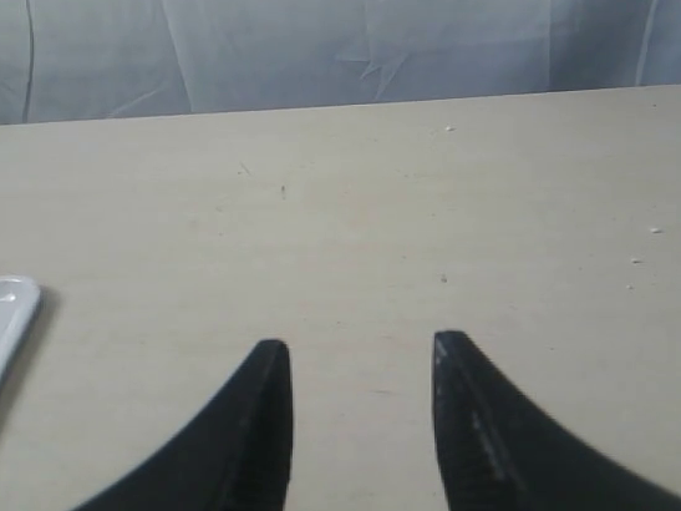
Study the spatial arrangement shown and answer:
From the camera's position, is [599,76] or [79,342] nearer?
[79,342]

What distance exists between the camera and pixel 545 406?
0.317m

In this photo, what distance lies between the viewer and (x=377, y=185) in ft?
1.688

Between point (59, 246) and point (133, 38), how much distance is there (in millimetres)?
424

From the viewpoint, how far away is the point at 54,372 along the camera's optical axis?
0.369 metres

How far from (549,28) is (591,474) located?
0.759 meters

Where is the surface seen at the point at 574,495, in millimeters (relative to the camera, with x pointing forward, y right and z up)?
(66, 24, -25)

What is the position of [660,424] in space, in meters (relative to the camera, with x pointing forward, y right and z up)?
(0.305, 0.156, -0.082)

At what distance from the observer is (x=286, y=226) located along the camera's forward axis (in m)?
0.473

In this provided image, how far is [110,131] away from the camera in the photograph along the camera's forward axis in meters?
0.648

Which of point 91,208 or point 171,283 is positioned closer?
point 171,283

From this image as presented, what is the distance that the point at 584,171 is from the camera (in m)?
0.503

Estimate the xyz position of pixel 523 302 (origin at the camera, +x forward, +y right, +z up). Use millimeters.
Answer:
(381, 113, -29)

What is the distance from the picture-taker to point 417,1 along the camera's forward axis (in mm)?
726

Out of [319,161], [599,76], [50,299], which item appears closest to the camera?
[50,299]

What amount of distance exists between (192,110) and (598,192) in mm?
570

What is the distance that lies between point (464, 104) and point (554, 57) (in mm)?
199

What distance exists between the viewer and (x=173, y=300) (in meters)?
0.412

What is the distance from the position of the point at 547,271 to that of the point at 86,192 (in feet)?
1.285

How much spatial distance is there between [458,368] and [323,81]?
0.742 meters

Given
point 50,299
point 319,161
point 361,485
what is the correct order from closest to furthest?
1. point 361,485
2. point 50,299
3. point 319,161

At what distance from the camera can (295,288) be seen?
0.410 meters

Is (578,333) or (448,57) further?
(448,57)
